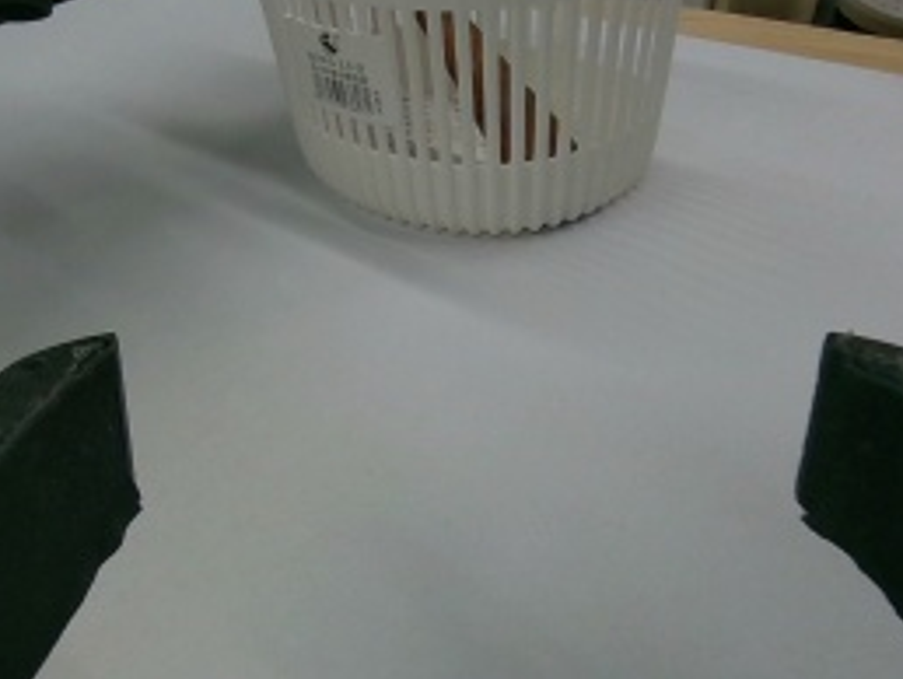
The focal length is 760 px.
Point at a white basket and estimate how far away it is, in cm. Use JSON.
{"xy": [481, 92], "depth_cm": 24.1}
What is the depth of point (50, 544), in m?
0.073
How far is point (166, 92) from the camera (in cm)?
40.4
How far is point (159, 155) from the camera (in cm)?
34.9
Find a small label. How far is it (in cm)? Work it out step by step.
Location: (348, 71)
Opposite edges: (351, 36), (351, 113)
Apparent size = 113 - 36 = 77 px
Actual size: about 2.6 cm
Distance from the camera = focal length * actual size / apparent size = 760 * 2.6 / 77 = 25.7 cm
